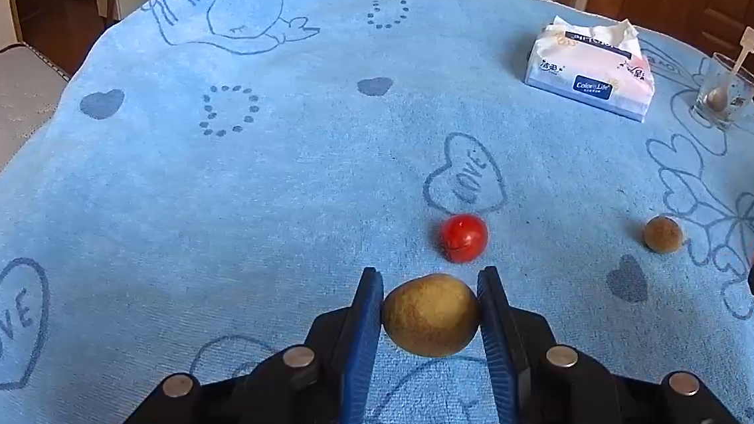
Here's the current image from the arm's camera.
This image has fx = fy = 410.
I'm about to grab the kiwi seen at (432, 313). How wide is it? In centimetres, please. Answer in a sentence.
Width-wise, the kiwi seen at (432, 313) comes in at 2.7 cm.

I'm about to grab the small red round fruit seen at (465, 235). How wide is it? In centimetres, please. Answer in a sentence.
Width-wise, the small red round fruit seen at (465, 235) comes in at 2.6 cm.

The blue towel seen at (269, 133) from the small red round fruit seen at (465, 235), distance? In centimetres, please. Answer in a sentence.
The distance of the blue towel seen at (269, 133) from the small red round fruit seen at (465, 235) is about 16.1 cm.

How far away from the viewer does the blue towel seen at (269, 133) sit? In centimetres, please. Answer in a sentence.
Looking through the camera, the blue towel seen at (269, 133) is about 27.8 cm away.

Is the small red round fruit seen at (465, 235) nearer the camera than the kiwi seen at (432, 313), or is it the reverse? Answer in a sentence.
Between the small red round fruit seen at (465, 235) and the kiwi seen at (432, 313), the one more in the foreground is the kiwi.

